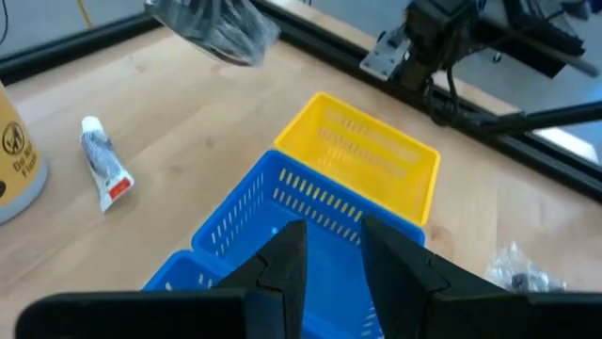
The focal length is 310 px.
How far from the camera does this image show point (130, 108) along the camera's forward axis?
0.34m

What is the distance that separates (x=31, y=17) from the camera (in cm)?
169.5

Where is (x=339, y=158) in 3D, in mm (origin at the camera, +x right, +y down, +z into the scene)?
(43, -17, 366)

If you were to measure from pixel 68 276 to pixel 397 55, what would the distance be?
0.54m

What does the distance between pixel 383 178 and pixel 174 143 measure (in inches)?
9.31

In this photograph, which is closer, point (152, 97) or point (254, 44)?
point (254, 44)

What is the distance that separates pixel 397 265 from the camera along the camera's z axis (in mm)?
73

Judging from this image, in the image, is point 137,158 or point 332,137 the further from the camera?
point 332,137

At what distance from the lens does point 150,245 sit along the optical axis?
0.810 ft

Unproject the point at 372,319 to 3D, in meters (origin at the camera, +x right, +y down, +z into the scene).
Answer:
(0.055, 0.115, 0.238)

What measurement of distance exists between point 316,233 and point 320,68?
300mm

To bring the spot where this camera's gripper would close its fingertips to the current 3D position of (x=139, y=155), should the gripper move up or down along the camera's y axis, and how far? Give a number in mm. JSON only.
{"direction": "up", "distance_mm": 36}

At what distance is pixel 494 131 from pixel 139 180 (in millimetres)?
474

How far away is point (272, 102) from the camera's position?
15.91 inches

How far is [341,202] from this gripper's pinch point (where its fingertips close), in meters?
0.16

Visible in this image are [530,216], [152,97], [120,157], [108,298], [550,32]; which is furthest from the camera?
[550,32]

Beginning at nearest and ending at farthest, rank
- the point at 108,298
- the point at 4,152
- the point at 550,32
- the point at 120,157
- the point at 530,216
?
the point at 108,298 < the point at 4,152 < the point at 120,157 < the point at 530,216 < the point at 550,32

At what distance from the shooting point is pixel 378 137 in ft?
1.13

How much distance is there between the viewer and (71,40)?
13.85 inches

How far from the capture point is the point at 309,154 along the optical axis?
35.7cm

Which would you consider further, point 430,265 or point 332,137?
point 332,137

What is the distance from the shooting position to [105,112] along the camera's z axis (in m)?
0.32

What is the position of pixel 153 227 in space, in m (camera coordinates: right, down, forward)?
(-0.127, 0.046, 0.257)

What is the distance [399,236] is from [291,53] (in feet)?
1.52

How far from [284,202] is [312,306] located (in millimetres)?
97

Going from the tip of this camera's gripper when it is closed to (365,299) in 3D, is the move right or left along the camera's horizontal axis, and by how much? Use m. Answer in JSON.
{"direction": "right", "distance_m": 0.043}

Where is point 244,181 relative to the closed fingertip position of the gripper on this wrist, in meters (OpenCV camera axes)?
(-0.057, -0.012, 0.131)
